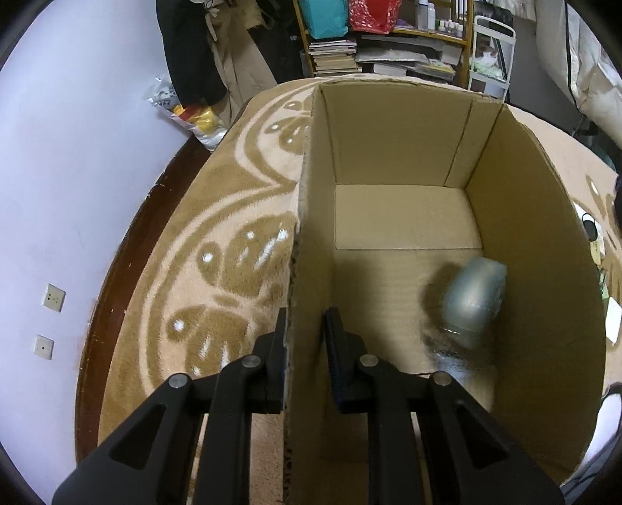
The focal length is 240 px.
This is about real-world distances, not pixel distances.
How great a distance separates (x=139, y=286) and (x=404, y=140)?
0.325 metres

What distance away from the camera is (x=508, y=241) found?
0.429 ft

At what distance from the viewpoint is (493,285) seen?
12.1cm

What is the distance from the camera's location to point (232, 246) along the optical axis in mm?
236

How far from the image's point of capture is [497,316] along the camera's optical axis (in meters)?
0.141

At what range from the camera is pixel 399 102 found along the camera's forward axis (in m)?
0.133

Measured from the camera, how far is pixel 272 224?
0.237m

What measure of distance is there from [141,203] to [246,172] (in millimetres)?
874

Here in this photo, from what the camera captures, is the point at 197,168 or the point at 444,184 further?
the point at 197,168

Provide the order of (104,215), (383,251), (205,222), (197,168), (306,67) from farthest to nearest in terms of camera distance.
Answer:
(197,168)
(306,67)
(104,215)
(205,222)
(383,251)

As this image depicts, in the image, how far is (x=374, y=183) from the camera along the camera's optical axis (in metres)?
0.215

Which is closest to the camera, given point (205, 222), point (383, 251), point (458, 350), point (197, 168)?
point (458, 350)

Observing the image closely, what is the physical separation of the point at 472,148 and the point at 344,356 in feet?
0.627

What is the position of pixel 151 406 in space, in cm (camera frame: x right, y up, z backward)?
(-4.6, -4.5, -4.9)

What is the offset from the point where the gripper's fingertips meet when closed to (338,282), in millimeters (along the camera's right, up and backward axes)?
(24, 13, -52)

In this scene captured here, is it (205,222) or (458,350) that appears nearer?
(458,350)

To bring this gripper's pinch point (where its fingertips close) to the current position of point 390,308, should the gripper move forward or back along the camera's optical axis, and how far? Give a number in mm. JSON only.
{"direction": "forward", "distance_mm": 37}

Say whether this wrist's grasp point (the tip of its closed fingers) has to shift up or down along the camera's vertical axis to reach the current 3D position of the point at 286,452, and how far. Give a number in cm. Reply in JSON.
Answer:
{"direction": "down", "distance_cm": 2.9}

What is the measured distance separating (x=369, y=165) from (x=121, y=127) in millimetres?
987

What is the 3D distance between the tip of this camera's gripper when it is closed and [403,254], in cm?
9.9

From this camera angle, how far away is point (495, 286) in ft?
0.397

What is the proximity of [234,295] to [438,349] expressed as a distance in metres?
0.176

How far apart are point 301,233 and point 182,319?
187 mm

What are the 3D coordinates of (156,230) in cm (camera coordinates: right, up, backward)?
(-68.0, 10.8, -92.9)

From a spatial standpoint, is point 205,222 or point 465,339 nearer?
point 465,339

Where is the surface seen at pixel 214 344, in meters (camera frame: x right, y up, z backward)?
(-0.083, -0.081, -0.194)

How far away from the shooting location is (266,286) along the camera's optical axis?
8.14 inches
